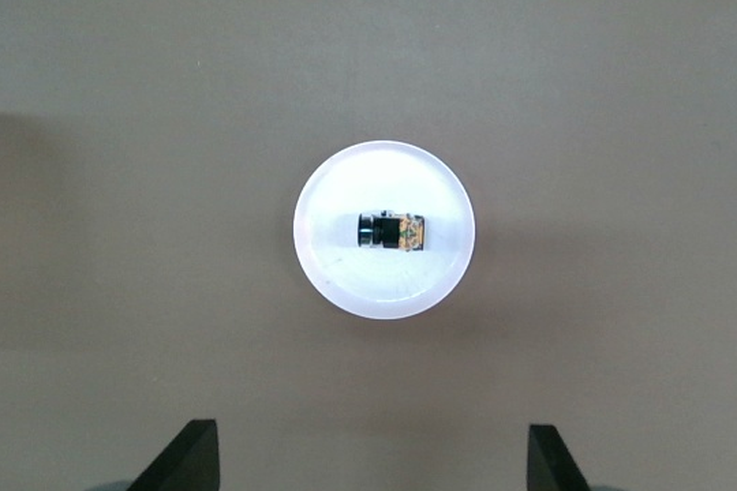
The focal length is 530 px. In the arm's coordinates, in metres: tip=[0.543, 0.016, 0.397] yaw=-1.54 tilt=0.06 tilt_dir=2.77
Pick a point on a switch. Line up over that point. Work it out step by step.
Switch: pixel (392, 232)
Where the gripper would land: (406, 241)
Error right in the picture: about -0.015 m
Error up in the picture: about 0.009 m
Picture right, in the arm's axes = (cos(yaw), sin(yaw)) = (cos(-1.54), sin(-1.54)) = (0.031, -1.000)
Picture up, in the arm's axes = (-sin(yaw), cos(yaw)) = (1.000, 0.031)
Move = error right * picture right + error up * picture up = -0.015 * (0.031, -1.000) + 0.009 * (1.000, 0.031) = (0.009, 0.015) m
Target = tip + move = (0.543, 0.016) + (0.009, 0.015) = (0.552, 0.031) m
Distance to move = sqrt(0.009^2 + 0.015^2) = 0.017 m
Lined up before moving (within 0.02 m)? 0.017 < 0.02, so yes
